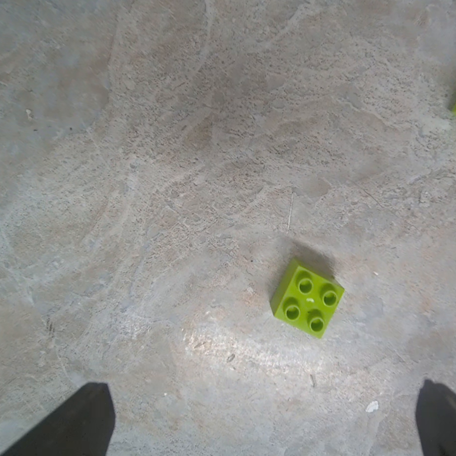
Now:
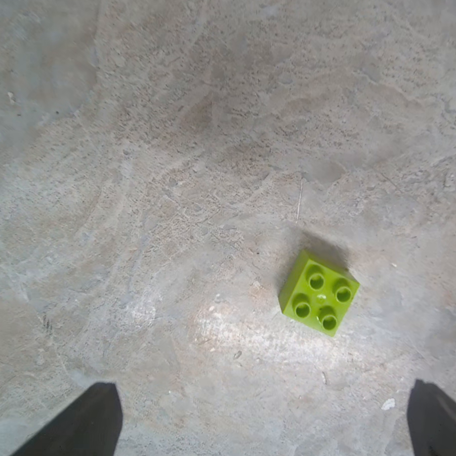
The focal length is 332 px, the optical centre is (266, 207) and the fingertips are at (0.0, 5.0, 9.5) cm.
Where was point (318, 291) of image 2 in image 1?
[306, 295]
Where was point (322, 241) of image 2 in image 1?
[311, 251]
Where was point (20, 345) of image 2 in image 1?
[22, 347]
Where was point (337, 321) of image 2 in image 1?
[324, 323]
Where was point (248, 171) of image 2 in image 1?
[244, 185]
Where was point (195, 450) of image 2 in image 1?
[188, 453]
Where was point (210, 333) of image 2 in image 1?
[206, 337]
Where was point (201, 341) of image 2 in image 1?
[197, 344]
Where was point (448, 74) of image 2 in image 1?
[421, 103]
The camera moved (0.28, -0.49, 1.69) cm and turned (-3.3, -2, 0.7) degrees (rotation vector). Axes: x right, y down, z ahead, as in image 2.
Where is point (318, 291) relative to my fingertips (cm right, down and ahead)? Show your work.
Match in image 1: (306, 295)
Lens distortion: small, but non-square pixels can throw off triangulation
Depth by eye ~ 16.9 cm
Right of the camera ~ 2.6 cm
Down from the camera ~ 4.0 cm
From the fingertips = (right, down, depth) - fingertips = (2.6, 4.0, 16.9) - (0.0, 5.0, 9.5) = (2.6, -1.0, 7.4) cm
Would closing now pinch that exact spot? no
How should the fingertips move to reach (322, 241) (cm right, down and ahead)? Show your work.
Match in image 1: (311, 251)
Lens distortion: small, but non-square pixels can throw off triangulation
Depth by eye ~ 18.3 cm
Right of the camera = (x - centre x) * depth / focal length = (322 - 266) * 18.3 / 332 = 3.1 cm
Down from the camera = (y - centre y) * depth / focal length = (241 - 207) * 18.3 / 332 = 1.9 cm
From the fingertips = (right, down, depth) - fingertips = (3.1, 1.9, 18.3) - (0.0, 5.0, 9.5) = (3.1, -3.1, 8.8) cm
Would closing now pinch that exact spot? no
